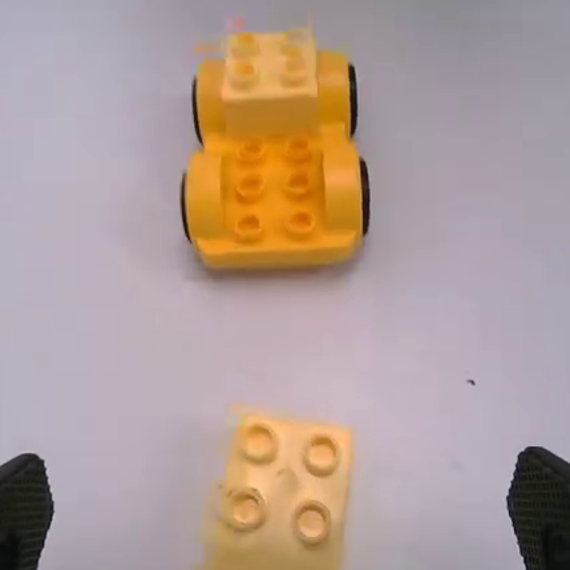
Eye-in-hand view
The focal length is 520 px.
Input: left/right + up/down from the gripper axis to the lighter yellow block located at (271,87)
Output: left by 0.3cm / up by 5.8cm
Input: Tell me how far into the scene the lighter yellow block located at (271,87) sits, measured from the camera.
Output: 17.0cm
